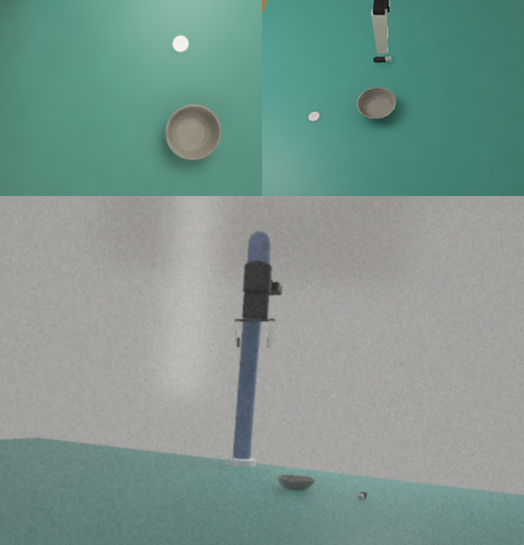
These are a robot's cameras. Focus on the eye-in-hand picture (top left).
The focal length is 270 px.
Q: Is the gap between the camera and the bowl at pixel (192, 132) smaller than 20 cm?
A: No.
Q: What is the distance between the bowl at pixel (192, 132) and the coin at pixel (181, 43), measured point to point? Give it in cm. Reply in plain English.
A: As the crow flies, the bowl at pixel (192, 132) to the coin at pixel (181, 43) is 14.6 cm.
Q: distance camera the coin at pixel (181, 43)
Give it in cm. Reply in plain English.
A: The distance from the camera to the coin at pixel (181, 43) is 47.2 cm.
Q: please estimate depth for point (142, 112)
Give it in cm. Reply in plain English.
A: The camera sees point (142, 112) at a depth of 46.1 cm.
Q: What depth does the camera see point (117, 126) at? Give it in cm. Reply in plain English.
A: Looking through the camera, point (117, 126) is about 45.8 cm away.
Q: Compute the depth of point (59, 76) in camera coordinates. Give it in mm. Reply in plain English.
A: Along the camera's viewing axis, point (59, 76) is 467 mm out.
